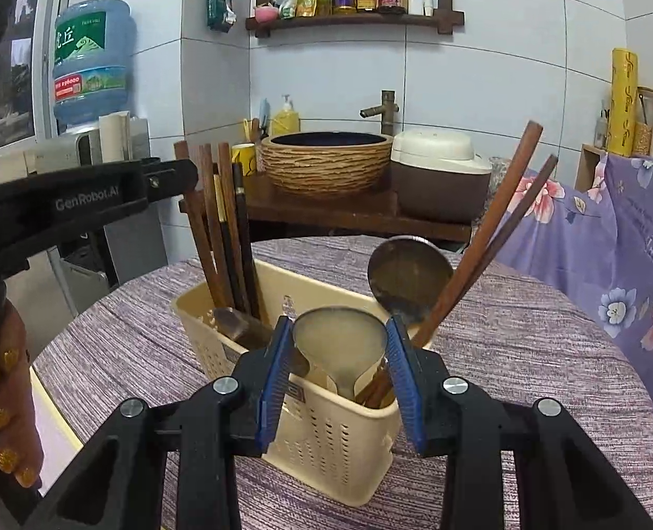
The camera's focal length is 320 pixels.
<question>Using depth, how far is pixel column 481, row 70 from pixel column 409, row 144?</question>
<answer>58 cm</answer>
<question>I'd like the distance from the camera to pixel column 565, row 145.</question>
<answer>86 cm</answer>
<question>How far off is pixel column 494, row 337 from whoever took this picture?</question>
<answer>35 cm</answer>
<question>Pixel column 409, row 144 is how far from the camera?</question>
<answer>62 cm</answer>
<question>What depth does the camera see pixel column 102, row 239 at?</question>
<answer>78 cm</answer>
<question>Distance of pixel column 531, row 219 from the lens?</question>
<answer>59 cm</answer>
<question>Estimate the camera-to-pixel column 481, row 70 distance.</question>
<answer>85 cm</answer>
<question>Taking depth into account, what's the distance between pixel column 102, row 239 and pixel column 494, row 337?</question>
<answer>97 cm</answer>
